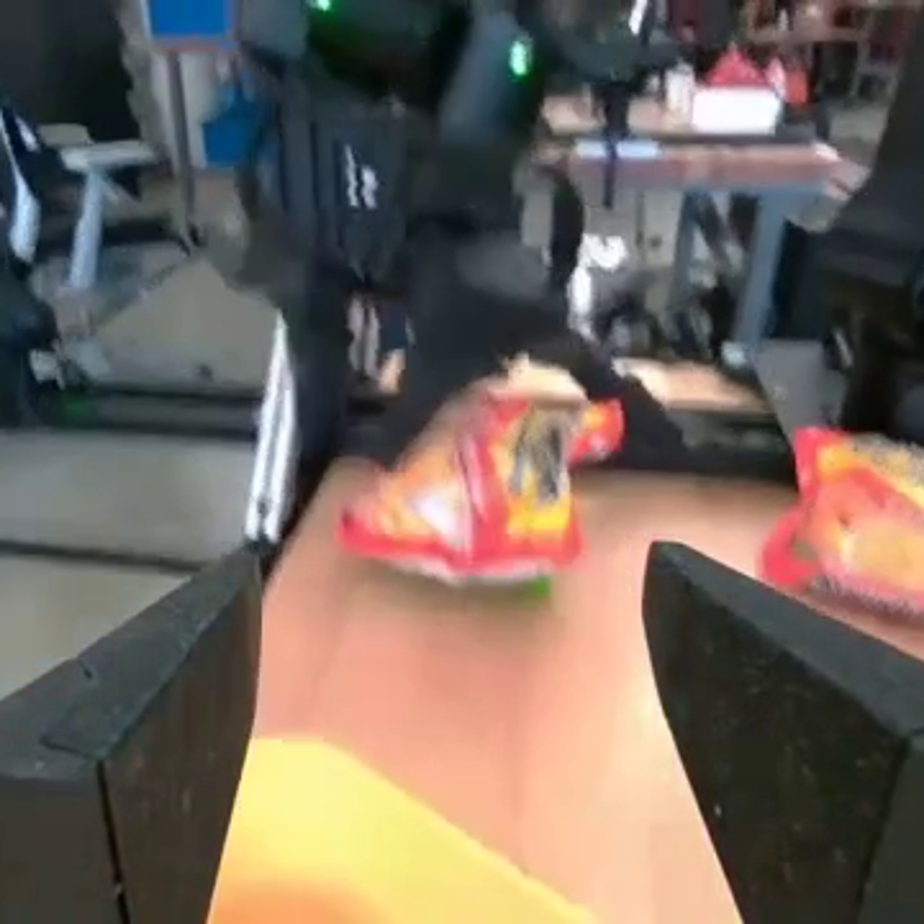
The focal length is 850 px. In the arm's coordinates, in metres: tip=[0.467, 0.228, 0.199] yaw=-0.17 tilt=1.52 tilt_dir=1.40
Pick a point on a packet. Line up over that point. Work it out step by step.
Packet: at (920, 535)
Where the gripper would land: below the image
Offset right in the image ≈ 0.252 m
Offset up in the image ≈ 0.268 m
Image right, in the arm's axes = (cos(yaw), sin(yaw)) = (cos(-0.17), sin(-0.17)) = (0.986, -0.169)
Image up, in the arm's axes = (-sin(yaw), cos(yaw)) = (0.169, 0.986)
Move = offset right * image right + offset up * image up = 0.252 * (0.986, -0.169) + 0.268 * (0.169, 0.986) = (0.294, 0.222) m
Goal = tip + move = (0.467, 0.228) + (0.294, 0.222) = (0.761, 0.450) m
Distance to move = sqrt(0.294^2 + 0.222^2) = 0.368 m
Lined up to begin with (within 0.02 m)? 0.368 >= 0.02, so no
